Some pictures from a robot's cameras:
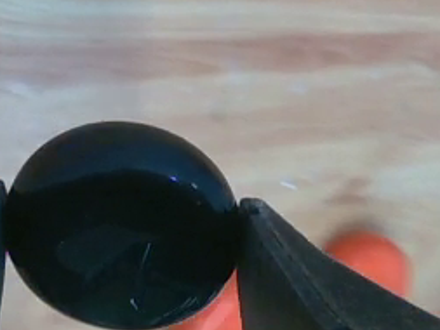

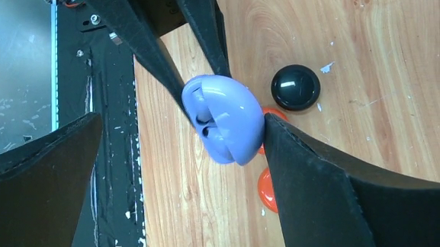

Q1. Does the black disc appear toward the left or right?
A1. Right.

